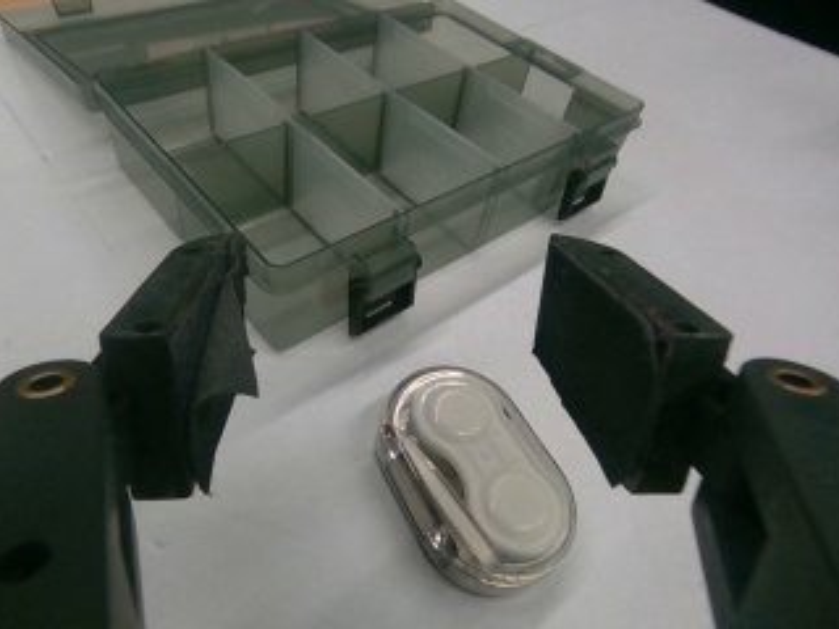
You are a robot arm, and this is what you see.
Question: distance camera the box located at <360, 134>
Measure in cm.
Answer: 23.8 centimeters.

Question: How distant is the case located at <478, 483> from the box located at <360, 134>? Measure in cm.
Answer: 15.2 centimeters.

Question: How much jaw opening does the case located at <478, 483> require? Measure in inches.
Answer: 2.4 inches.

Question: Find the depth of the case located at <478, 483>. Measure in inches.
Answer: 5.9 inches.

